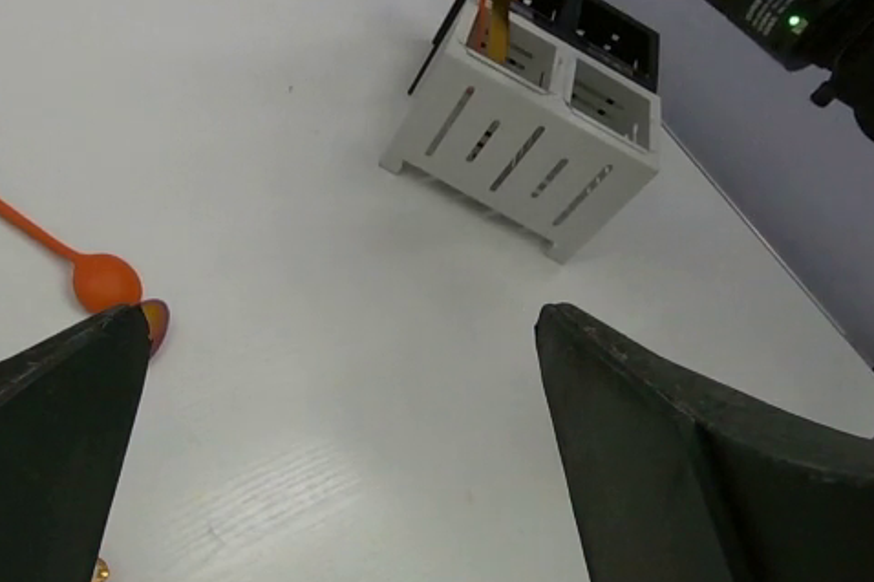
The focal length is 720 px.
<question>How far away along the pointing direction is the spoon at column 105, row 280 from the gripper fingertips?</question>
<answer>About 17.5 cm</answer>
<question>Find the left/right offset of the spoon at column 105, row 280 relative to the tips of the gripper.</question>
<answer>Left by 15.7 cm</answer>
